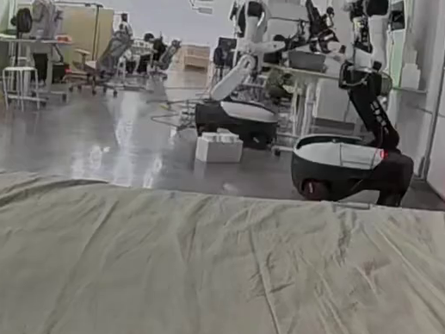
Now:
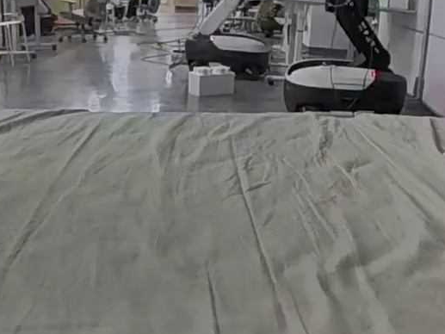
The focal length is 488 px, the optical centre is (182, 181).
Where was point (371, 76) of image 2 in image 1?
[379, 156]
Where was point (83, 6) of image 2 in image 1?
[97, 58]
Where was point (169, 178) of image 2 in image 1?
[191, 272]
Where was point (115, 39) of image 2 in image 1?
[124, 93]
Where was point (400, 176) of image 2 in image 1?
[418, 282]
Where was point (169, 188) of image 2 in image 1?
[192, 283]
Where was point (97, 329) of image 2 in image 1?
out of view
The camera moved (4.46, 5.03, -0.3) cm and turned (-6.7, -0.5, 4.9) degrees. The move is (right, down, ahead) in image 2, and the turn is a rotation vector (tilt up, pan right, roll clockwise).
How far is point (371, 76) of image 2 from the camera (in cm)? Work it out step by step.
Same point in image 1: (379, 156)
Lens distortion: too large to triangulate
Depth by eye ≈ 258.2 cm
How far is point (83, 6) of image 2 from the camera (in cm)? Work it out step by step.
Same point in image 1: (97, 58)
Lens distortion: too large to triangulate
Depth by eye ≈ 637.9 cm
